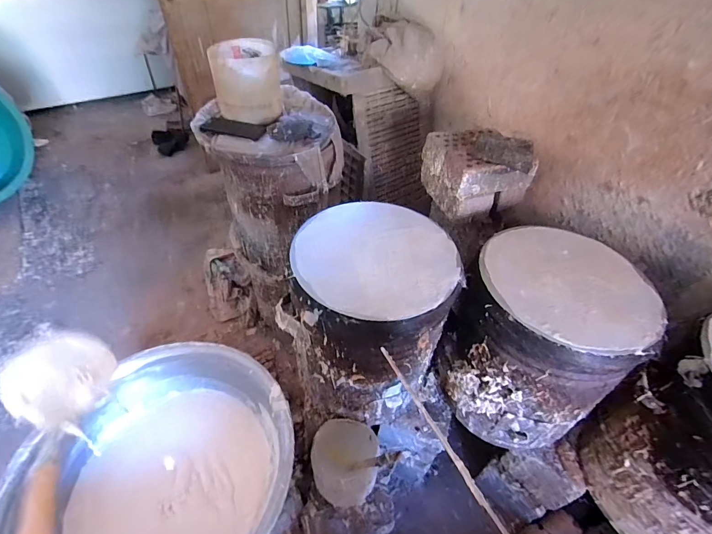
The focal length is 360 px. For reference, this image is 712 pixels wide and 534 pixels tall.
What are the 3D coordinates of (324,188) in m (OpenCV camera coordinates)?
(-0.089, -0.227, 1.035)

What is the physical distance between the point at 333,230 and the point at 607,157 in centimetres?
82.1

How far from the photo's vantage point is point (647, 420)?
28.88 inches

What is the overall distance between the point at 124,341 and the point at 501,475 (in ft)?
5.160

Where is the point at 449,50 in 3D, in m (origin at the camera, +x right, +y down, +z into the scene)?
(0.353, -0.818, 1.325)

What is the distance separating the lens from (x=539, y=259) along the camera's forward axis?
31.80 inches

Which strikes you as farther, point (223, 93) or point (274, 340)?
point (274, 340)

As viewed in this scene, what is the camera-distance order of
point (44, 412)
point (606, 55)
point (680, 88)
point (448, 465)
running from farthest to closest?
point (448, 465)
point (606, 55)
point (680, 88)
point (44, 412)

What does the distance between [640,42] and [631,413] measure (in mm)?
887

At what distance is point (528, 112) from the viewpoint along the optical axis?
3.760ft

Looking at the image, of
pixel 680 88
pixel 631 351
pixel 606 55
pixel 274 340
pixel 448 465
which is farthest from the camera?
pixel 274 340

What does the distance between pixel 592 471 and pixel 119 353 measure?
1740 mm

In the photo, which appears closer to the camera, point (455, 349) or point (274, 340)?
point (455, 349)

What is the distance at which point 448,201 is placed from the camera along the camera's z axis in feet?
3.369

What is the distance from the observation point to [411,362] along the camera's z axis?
32.68 inches

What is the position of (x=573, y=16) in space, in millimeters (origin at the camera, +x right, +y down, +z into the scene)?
(604, -697, 960)

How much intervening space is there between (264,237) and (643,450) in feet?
3.548

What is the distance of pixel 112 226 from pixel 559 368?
2311mm

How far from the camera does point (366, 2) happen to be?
1455 mm

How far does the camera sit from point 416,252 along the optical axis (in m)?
0.810

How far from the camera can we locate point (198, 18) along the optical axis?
196.5 cm

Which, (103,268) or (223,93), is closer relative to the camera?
(223,93)

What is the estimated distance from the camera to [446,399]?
1058mm
